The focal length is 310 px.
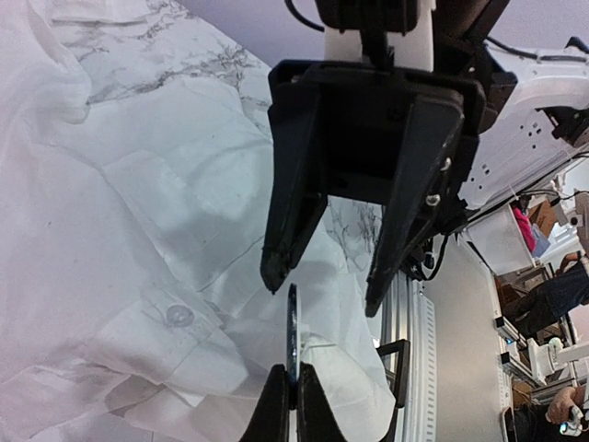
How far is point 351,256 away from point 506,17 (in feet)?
1.825

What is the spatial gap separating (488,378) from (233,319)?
0.644 meters

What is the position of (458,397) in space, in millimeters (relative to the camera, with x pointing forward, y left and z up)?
(441, -297, -321)

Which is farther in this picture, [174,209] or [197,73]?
[197,73]

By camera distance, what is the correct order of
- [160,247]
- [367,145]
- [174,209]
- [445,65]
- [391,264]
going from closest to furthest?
[391,264], [367,145], [445,65], [160,247], [174,209]

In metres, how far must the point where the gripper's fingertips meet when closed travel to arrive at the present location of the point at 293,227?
0.054

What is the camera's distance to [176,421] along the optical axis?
0.547ft

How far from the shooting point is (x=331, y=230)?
409mm

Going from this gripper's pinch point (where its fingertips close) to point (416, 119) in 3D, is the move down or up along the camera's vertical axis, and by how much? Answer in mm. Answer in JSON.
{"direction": "up", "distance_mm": 88}

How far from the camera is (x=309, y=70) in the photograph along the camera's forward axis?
0.133 metres

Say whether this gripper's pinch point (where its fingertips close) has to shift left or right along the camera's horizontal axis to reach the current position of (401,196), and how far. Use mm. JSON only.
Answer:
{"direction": "right", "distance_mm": 35}

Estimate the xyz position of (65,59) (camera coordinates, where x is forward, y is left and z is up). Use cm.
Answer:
(26.3, 25.8, 17.9)

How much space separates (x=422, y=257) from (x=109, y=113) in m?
0.552

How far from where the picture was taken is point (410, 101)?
11.5cm

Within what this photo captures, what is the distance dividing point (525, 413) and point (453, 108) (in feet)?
3.538

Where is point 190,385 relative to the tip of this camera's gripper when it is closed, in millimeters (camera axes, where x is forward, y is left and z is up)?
(80, 65, -54)

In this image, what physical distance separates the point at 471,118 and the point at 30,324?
281mm

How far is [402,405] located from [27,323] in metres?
0.300

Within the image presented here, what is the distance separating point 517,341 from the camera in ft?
2.450

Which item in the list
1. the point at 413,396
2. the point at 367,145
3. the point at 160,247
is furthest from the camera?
the point at 413,396

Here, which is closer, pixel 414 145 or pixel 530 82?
pixel 414 145

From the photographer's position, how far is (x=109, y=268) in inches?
8.01

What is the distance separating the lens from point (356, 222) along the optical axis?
459mm

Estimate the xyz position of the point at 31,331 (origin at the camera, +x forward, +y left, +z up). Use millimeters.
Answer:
(148, 171, -75)

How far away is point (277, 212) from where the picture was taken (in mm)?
108

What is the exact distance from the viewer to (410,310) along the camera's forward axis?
46.3 cm

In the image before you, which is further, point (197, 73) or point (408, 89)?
point (197, 73)
